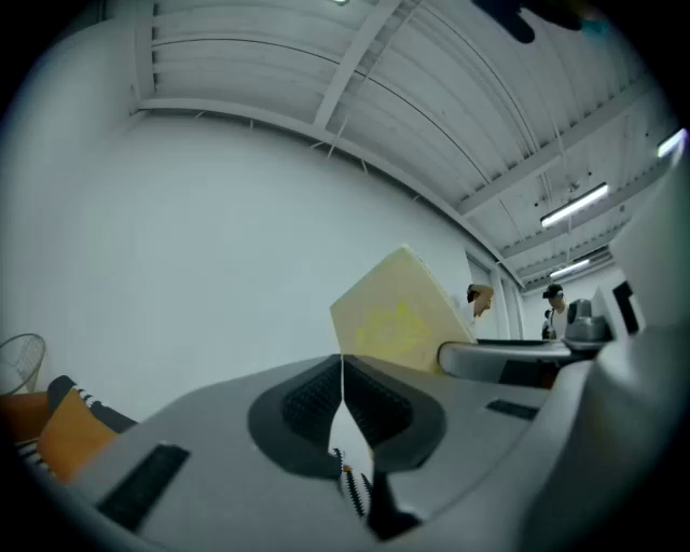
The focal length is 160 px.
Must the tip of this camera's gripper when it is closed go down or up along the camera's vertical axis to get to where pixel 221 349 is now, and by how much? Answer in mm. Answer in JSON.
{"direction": "down", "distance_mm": 248}

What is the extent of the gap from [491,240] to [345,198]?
9.966 feet

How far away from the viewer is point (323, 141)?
43.93 inches

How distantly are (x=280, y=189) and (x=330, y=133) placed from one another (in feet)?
2.246

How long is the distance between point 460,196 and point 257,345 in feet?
8.359

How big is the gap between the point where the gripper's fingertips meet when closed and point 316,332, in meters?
0.692

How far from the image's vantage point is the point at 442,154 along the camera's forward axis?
1.264m

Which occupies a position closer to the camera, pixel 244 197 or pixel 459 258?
pixel 244 197

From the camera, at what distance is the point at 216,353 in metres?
0.522

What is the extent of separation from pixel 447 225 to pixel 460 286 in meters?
0.873

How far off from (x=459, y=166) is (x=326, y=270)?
183.1cm

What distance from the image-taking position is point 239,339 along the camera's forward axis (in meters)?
0.586

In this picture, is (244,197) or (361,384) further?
(244,197)

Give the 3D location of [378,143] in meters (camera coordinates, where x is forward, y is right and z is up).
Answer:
(1.239, 0.313, 1.217)

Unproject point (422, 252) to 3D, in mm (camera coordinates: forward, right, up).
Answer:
(1393, 703, 212)

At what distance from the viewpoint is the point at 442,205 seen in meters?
1.709

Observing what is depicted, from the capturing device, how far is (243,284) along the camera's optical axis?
0.660 meters

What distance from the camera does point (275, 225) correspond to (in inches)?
32.19

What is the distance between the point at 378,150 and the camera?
51.05 inches

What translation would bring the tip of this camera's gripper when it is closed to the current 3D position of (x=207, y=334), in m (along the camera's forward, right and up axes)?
(0.417, -0.568, -0.187)

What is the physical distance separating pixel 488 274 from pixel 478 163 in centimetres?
267.6

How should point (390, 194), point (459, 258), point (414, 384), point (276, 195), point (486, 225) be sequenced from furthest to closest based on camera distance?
point (486, 225)
point (459, 258)
point (390, 194)
point (276, 195)
point (414, 384)

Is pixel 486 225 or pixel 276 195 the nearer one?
pixel 276 195

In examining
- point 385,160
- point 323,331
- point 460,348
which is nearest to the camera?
point 460,348

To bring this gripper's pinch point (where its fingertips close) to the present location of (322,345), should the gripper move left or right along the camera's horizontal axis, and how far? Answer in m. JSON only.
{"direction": "left", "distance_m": 0.113}

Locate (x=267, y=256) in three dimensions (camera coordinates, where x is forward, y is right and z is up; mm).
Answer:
(753, -378, 98)

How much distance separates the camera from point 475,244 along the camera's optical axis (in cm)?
237.6
